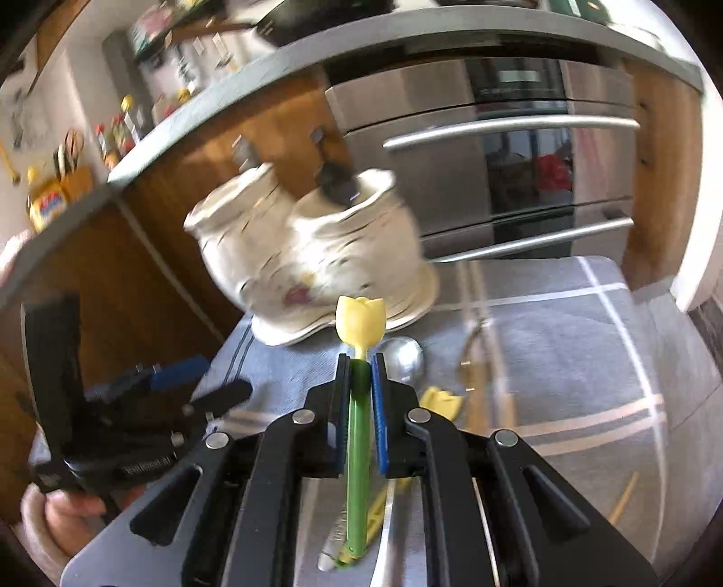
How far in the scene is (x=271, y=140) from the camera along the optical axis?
0.364 m

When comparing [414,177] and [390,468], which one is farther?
[414,177]

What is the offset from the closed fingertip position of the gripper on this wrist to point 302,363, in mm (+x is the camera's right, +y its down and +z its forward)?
(-52, 25, 117)

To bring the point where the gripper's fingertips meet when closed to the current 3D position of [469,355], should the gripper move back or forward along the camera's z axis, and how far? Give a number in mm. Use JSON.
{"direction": "forward", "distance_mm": 67}

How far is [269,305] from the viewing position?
0.217 metres

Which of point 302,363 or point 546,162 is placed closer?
point 302,363

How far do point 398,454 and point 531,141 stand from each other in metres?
0.486

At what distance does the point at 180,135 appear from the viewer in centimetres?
31.7

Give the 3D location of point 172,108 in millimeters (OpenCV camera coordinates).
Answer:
(-635, -642, 625)

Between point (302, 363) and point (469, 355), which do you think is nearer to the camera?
point (469, 355)

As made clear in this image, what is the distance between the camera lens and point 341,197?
0.694 feet

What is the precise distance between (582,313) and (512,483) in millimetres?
200

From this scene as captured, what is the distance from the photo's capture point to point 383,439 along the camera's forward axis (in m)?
0.073

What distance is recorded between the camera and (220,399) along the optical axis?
5.77 inches

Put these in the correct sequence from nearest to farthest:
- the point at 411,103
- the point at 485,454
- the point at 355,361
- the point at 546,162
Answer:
the point at 485,454 < the point at 355,361 < the point at 411,103 < the point at 546,162

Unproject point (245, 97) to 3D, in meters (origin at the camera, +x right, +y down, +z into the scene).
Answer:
(-0.167, -0.295, 0.310)

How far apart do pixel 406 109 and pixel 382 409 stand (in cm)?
39.9

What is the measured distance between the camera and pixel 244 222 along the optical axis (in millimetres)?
179

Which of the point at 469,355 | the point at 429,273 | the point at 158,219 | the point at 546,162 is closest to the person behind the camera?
the point at 469,355

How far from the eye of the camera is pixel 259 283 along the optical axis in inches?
7.82

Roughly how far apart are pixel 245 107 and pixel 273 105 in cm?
4.7

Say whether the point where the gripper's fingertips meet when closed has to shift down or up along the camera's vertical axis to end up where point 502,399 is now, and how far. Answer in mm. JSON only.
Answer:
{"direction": "down", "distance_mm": 33}

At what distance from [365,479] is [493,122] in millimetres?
417

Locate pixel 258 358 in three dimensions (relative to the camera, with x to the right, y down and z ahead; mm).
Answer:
(-103, 64, 269)

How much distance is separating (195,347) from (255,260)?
1.721ft

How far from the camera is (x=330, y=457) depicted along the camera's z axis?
67mm

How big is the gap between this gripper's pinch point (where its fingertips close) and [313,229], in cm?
9.3
